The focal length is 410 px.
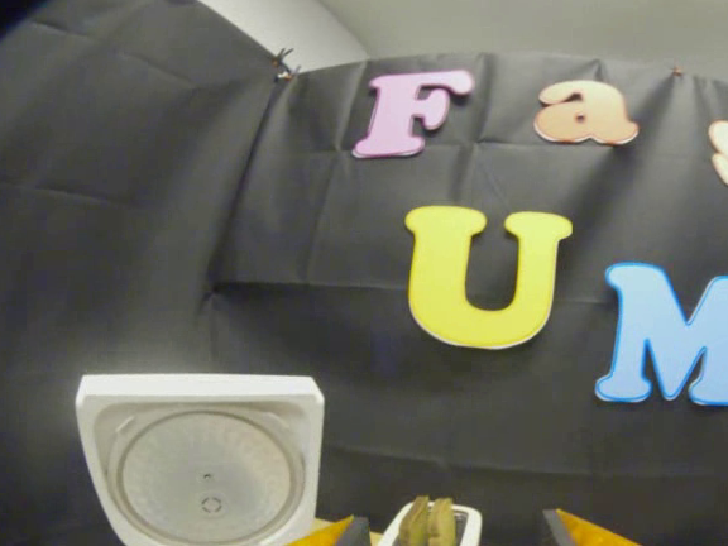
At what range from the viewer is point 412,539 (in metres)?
0.440

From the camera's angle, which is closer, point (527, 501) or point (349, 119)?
point (527, 501)

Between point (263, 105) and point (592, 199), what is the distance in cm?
102.6

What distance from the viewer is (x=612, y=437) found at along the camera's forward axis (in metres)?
0.632

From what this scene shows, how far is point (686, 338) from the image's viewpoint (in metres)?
0.609

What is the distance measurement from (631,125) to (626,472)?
925 millimetres

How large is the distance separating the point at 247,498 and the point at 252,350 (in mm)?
629

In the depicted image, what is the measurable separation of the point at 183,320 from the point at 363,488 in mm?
651

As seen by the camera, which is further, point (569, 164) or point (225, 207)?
point (225, 207)

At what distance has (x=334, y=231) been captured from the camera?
39.10 inches

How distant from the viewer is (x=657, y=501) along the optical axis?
54.5 cm

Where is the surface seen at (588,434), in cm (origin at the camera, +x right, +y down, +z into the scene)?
(44.8, 36.1, 65.7)

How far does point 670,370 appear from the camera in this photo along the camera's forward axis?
610 mm

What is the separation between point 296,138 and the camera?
44.81 inches

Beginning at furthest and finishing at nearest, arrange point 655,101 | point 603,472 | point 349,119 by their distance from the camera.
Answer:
point 349,119 → point 655,101 → point 603,472

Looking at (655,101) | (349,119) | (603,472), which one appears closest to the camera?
(603,472)

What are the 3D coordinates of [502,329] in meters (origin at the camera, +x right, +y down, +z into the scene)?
(0.282, 0.127, 0.779)

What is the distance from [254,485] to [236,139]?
1066 millimetres

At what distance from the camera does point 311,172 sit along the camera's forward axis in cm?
107.6

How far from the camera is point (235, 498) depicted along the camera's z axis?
0.373 meters

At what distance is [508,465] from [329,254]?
688mm

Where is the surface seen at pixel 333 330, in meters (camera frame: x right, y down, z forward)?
(-0.073, 0.148, 0.924)

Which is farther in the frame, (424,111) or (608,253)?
(424,111)
